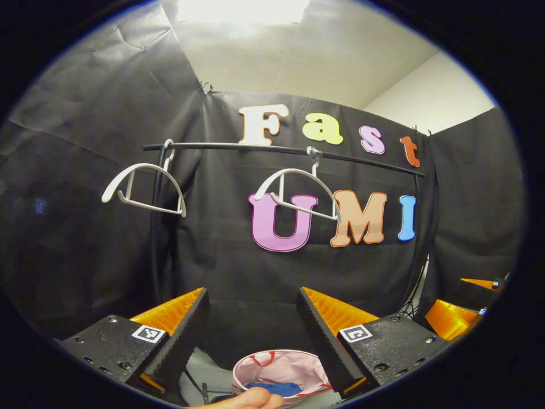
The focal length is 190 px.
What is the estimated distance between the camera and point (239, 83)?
1.474m

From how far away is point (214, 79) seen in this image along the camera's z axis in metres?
1.363

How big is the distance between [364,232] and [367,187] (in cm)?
25.3

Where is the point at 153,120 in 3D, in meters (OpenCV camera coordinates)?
(-0.367, -0.307, 0.426)

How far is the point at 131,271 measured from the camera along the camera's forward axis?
368 millimetres

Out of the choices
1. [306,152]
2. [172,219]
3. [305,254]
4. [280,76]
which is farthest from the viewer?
[280,76]

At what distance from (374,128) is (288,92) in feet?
3.955

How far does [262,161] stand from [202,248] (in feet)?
1.673

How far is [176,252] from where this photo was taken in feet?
2.177

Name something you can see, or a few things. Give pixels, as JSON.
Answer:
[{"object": "pink laundry hamper", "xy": [283, 368]}]

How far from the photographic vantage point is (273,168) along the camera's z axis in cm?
79.3

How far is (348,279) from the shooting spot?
76.3 centimetres

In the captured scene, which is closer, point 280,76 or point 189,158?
point 189,158

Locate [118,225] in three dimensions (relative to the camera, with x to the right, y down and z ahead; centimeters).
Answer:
(-38.5, 6.1, 33.2)

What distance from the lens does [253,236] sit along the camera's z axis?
74.9cm

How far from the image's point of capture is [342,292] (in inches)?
29.62

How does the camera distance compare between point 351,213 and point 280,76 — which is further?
point 280,76

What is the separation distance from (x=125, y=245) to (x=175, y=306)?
412 millimetres
